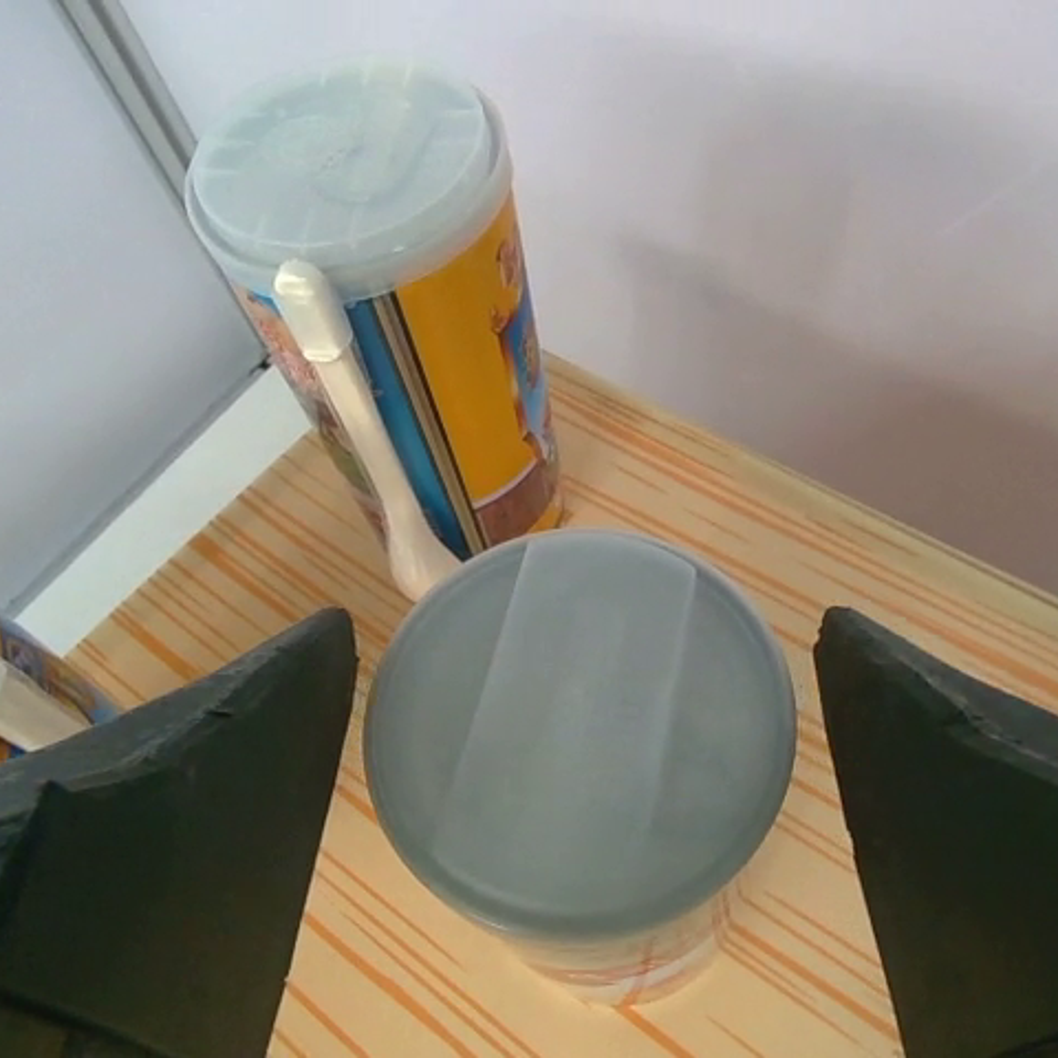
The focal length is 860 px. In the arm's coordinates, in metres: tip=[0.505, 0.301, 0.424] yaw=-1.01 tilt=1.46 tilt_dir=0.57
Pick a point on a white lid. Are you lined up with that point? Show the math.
White lid: pixel (364, 170)
Going straight down, the gripper lands at: (584, 625)
Error right in the picture ≈ -0.040 m
Error up in the picture ≈ 0.085 m
Picture right, in the arm's axes = (cos(yaw), sin(yaw)) = (cos(-1.01), sin(-1.01)) = (0.532, -0.847)
Picture up, in the arm's axes = (-sin(yaw), cos(yaw)) = (0.847, 0.532)
Move = error right × picture right + error up × picture up = -0.040 × (0.532, -0.847) + 0.085 × (0.847, 0.532) = (0.051, 0.079) m
Target = tip + move = (0.505, 0.301) + (0.051, 0.079) = (0.556, 0.380) m
Distance to move = √(0.051² + 0.079²) = 0.094 m
Lined up (within 0.02 m)? 0.094 ≥ 0.02, so no
